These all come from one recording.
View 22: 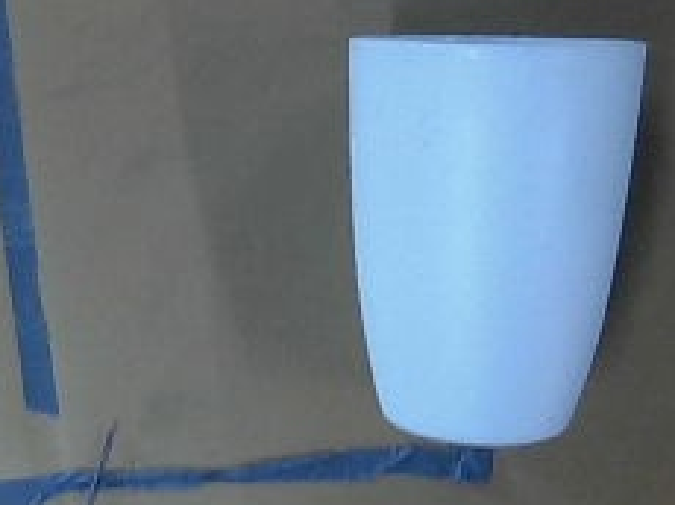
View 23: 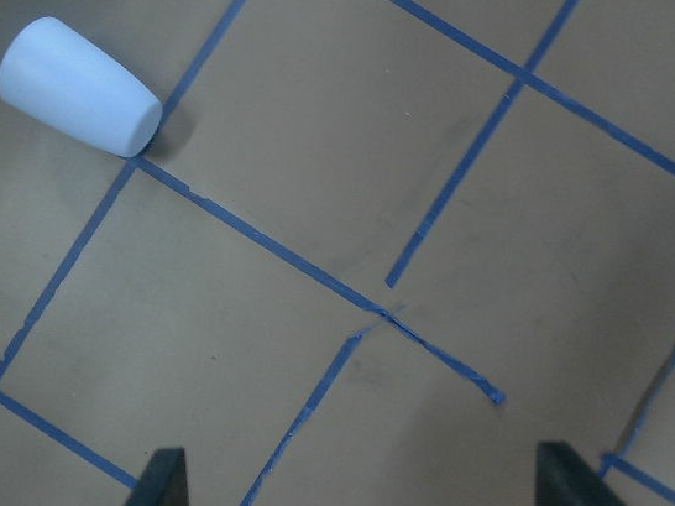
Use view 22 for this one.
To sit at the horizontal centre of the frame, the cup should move left.
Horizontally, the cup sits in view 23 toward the left.
